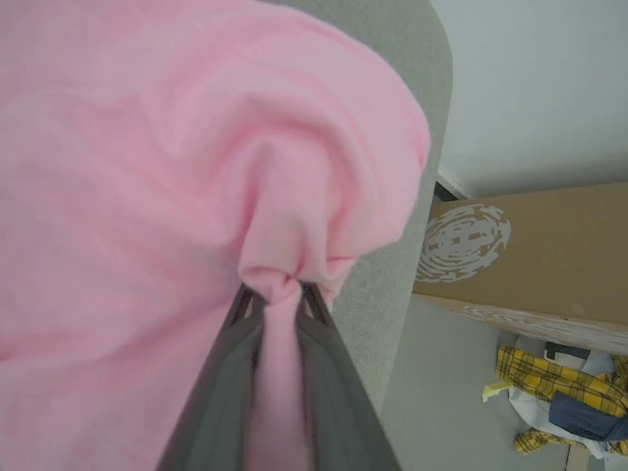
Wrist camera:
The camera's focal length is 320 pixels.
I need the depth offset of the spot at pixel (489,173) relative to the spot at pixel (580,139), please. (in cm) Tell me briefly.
15.4cm behind.

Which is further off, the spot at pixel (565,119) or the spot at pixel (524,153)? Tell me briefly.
Probably the spot at pixel (524,153).

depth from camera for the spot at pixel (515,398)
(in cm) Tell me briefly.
115.3cm.

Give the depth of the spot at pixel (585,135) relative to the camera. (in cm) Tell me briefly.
Maybe 56.9cm.

